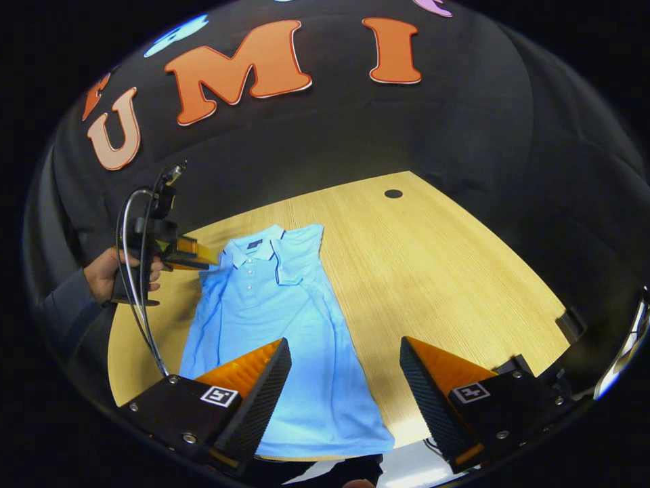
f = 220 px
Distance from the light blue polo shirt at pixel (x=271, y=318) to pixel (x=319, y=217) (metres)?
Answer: 0.316 metres
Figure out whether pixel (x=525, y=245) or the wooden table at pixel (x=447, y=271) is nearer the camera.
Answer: Looks like the wooden table at pixel (x=447, y=271).
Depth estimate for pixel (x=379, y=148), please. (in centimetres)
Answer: The depth is 57.2 centimetres.
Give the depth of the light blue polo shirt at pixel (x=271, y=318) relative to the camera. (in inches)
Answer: Maybe 13.1 inches.
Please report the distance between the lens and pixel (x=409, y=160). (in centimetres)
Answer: 61.7 centimetres or so.
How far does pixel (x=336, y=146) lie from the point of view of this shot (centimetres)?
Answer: I'd say 54.6 centimetres.
